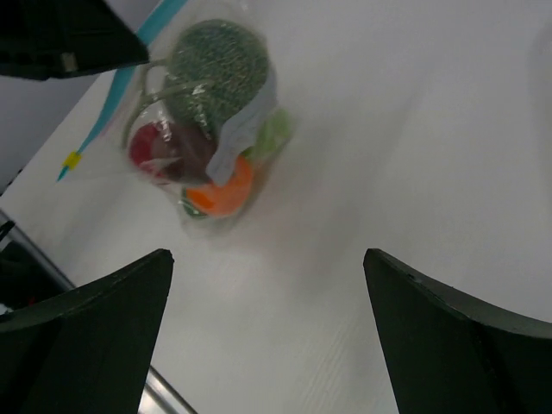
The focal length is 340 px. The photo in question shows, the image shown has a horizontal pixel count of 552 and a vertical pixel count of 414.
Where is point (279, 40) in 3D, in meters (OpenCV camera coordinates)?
(0.005, -0.282, 0.558)

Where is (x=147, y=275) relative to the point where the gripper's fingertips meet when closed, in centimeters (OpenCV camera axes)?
(-4.2, 0.3, -2.9)

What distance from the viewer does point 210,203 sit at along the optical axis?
1.258 ft

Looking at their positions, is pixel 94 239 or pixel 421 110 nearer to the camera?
pixel 421 110

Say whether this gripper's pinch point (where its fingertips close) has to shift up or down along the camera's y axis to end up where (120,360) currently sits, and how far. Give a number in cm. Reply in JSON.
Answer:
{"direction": "down", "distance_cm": 2.5}

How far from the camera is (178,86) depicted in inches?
11.78

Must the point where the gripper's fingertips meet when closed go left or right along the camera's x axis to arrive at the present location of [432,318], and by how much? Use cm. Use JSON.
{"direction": "right", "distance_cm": 4.5}

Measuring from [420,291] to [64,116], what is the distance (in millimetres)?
786

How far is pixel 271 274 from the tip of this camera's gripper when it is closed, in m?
0.264

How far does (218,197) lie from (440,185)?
250 millimetres

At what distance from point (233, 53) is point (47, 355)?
0.292 meters

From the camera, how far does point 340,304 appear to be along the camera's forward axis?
367 mm

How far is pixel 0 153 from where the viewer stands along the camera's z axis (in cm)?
68.8

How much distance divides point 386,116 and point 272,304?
276 mm

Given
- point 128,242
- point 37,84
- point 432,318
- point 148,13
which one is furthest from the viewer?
point 148,13

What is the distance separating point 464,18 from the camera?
455mm

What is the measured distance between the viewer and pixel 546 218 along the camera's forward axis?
333 mm

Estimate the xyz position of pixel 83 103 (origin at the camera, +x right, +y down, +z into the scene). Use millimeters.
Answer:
(-390, -216, 676)

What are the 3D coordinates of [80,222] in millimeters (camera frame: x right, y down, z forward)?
(-320, 20, 549)

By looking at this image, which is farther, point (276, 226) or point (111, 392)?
point (276, 226)

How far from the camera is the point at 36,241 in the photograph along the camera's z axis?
566 millimetres

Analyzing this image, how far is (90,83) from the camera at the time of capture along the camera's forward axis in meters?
0.697

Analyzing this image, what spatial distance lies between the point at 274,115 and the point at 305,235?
195mm

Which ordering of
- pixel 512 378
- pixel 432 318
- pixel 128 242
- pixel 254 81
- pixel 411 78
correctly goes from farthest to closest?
pixel 128 242 → pixel 411 78 → pixel 254 81 → pixel 432 318 → pixel 512 378

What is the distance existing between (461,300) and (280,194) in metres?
0.359

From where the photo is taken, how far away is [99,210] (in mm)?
545

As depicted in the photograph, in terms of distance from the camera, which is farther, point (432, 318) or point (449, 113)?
point (449, 113)
